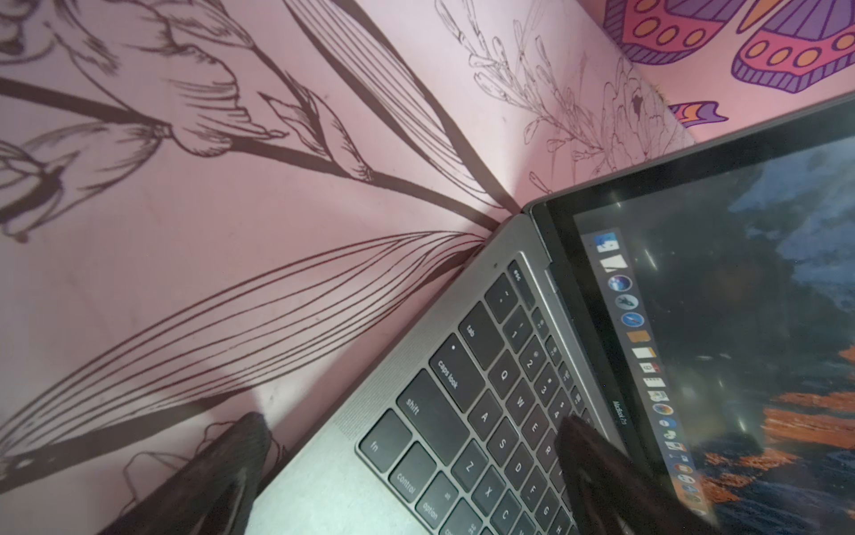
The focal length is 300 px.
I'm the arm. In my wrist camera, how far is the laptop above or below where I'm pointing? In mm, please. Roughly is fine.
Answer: A correction of 6mm up.
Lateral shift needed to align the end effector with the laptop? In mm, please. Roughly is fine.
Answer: 113mm right or so.
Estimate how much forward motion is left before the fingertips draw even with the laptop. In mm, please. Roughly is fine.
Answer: Looks like 55mm.
